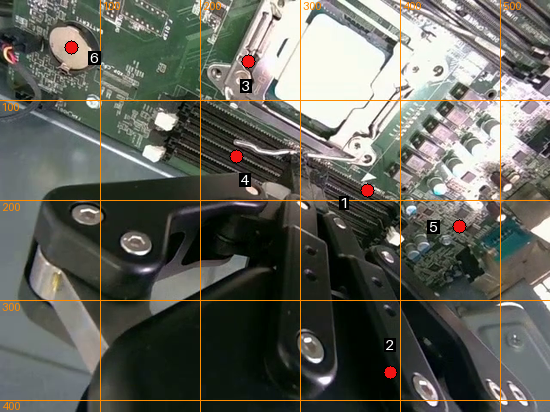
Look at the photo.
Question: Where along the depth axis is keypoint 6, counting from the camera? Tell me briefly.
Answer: Its depth is about 161 mm.

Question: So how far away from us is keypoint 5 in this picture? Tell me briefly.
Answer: It's 219 mm away.

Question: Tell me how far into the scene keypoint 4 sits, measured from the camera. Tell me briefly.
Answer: It's 195 mm away.

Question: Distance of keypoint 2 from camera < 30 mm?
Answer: No

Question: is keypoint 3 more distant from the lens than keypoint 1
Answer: No

